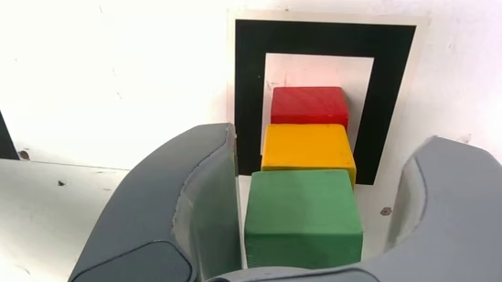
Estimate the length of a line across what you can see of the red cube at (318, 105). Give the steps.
Actual span ≈ 4.0 cm
Edge pixels: (272, 102), (346, 108)
Span in pixels = √((346 - 272)² + (108 - 102)²) = 74 px
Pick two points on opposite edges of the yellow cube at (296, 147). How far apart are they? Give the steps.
Actual span ≈ 4.0 cm
Edge pixels: (264, 143), (352, 155)
Span in pixels = √((352 - 264)² + (155 - 143)²) = 89 px
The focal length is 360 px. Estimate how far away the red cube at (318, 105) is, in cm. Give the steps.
Depth = focal length · actual span / span in pixels = 360 · 4.0 / 74 = 19.5 cm
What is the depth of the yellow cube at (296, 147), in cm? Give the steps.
Depth = focal length · actual span / span in pixels = 360 · 4.0 / 89 = 16.2 cm
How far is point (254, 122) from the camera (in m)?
0.233
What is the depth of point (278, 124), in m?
0.184
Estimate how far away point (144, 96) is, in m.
0.234
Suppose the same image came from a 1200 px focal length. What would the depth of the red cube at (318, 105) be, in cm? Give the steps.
Depth = focal length · actual span / span in pixels = 1200 · 4.0 / 74 = 64.9 cm
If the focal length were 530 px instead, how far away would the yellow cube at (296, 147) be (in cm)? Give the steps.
Depth = focal length · actual span / span in pixels = 530 · 4.0 / 89 = 23.8 cm
